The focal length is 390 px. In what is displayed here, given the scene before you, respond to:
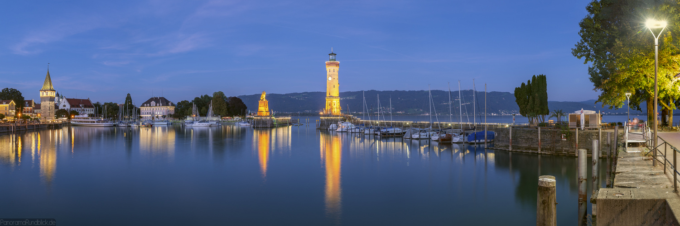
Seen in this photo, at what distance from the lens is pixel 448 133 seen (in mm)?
42719

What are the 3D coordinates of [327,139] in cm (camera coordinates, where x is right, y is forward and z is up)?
(-166, 5316, -360)

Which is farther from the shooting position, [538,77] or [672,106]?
[538,77]

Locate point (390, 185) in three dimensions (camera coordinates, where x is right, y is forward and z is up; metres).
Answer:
(2.71, 20.94, -3.86)

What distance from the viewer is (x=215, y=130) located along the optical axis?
7488 centimetres

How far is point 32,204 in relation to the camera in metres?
16.6

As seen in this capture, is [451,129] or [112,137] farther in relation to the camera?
[112,137]

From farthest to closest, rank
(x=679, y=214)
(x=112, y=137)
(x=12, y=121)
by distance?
(x=12, y=121) > (x=112, y=137) > (x=679, y=214)

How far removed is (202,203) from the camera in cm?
1692

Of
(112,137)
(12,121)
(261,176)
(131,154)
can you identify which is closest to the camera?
(261,176)

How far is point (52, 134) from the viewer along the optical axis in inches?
2320

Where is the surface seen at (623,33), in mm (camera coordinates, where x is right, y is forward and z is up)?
(17461, 24141, 4903)

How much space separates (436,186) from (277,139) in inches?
1413

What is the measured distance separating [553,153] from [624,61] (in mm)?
8047

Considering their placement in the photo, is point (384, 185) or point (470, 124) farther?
point (470, 124)

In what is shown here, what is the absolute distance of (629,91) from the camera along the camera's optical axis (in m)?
24.1

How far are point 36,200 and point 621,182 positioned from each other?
21.9 meters

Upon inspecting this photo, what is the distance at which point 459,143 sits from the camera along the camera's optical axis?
3984 cm

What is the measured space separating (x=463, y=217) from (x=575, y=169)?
11.9 m

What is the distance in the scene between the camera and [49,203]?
55.6 feet

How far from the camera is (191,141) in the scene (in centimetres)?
4991

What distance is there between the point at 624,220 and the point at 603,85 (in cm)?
2170

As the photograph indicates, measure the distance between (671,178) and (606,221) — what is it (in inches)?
147
